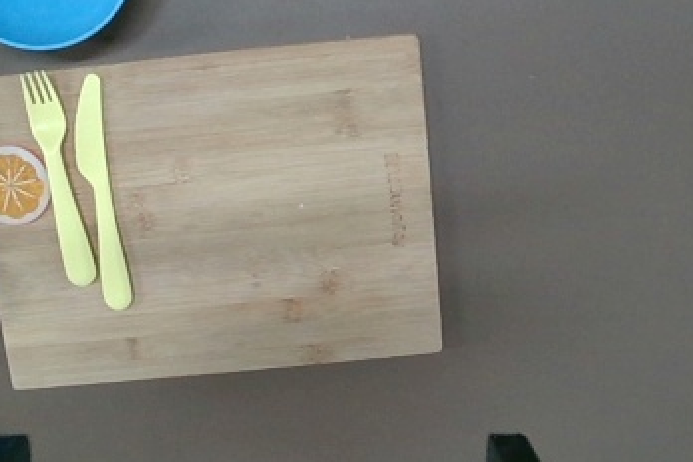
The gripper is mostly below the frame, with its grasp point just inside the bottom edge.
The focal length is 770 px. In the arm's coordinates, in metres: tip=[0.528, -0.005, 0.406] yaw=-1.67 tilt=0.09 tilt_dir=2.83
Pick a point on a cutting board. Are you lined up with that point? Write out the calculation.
Cutting board: pixel (202, 208)
Going straight down, the gripper lands at: (305, 147)
Gap right in the image ≈ -0.076 m
Gap up in the image ≈ -0.044 m
Image right, in the arm's axes = (cos(yaw), sin(yaw)) = (cos(-1.67), sin(-1.67)) = (-0.099, -0.995)
Image up, in the arm's axes = (-sin(yaw), cos(yaw)) = (0.995, -0.099)
Move = gap right · image right + gap up · image up = -0.076 · (-0.099, -0.995) + (-0.044) · (0.995, -0.099) = (-0.036, 0.080) m
Goal = tip + move = (0.528, -0.005) + (-0.036, 0.080) = (0.492, 0.075) m
Length of the move = √((-0.036)² + 0.080²) = 0.088 m
Lined up (within 0.02 m)? 0.088 ≥ 0.02, so no
